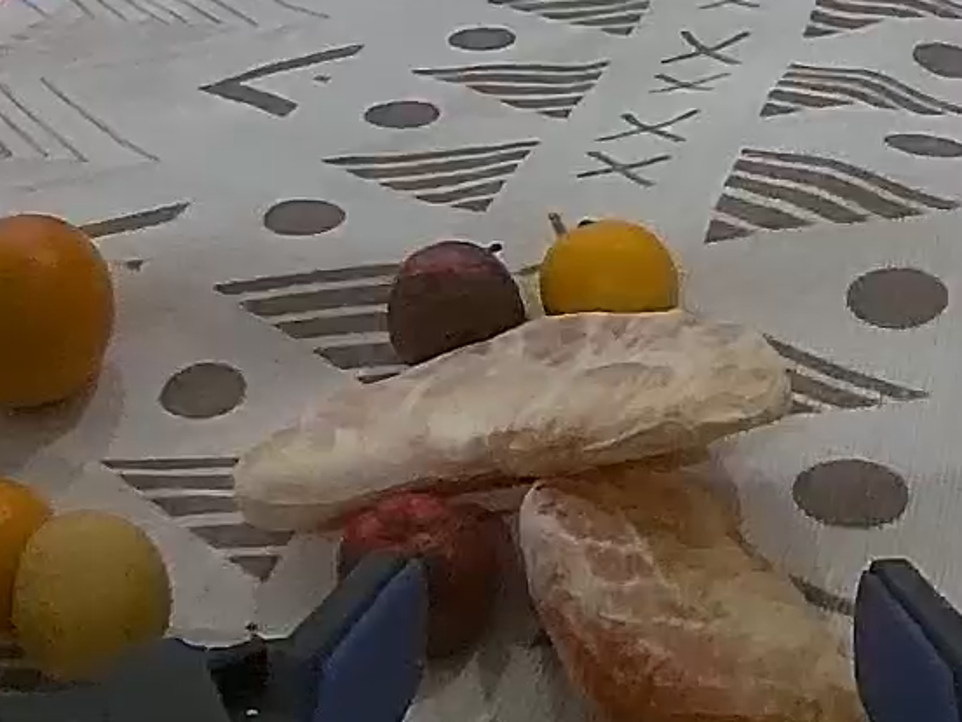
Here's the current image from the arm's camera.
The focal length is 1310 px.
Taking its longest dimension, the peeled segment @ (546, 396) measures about 0.090 m.
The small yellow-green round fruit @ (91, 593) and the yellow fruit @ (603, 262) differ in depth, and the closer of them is the small yellow-green round fruit.
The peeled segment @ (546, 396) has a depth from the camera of 0.206 m.
